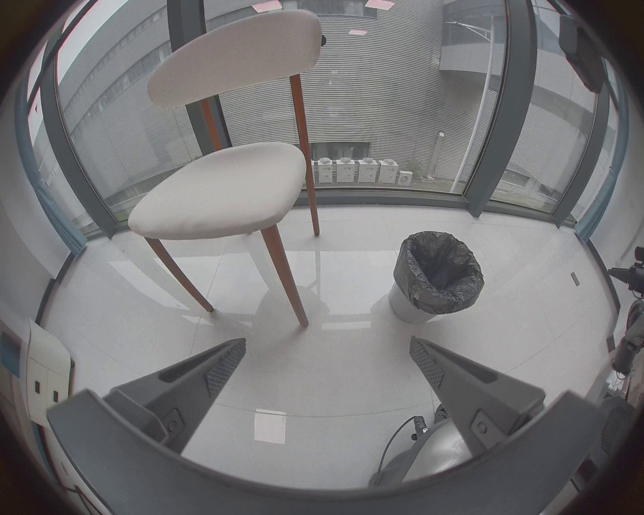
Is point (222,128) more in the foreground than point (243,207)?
nope
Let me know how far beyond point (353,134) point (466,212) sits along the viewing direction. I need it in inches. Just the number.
7.3
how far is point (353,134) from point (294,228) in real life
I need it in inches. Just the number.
21.4
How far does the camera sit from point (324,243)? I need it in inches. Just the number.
29.9
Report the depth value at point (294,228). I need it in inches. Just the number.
32.4
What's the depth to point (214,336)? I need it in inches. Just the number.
20.0
